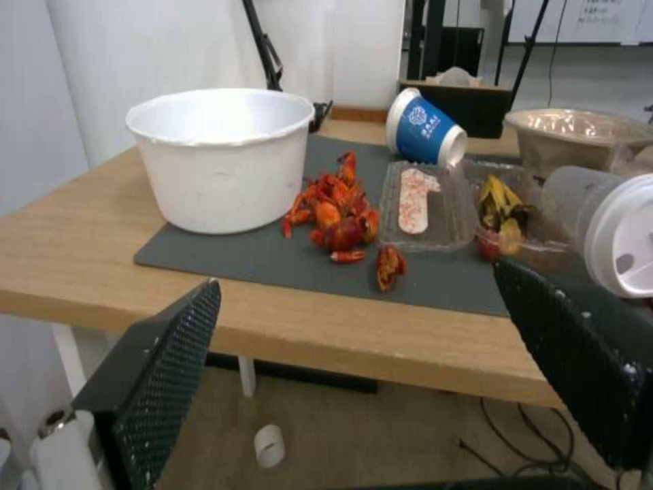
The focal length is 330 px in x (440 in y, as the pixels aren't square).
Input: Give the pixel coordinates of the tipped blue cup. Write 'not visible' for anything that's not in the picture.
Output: <426, 129>
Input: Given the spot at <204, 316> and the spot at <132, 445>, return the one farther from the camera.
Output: The spot at <204, 316>
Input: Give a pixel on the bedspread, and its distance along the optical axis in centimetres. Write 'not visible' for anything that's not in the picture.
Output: not visible
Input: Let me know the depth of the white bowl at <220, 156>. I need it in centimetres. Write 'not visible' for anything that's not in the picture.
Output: About 30.6 cm
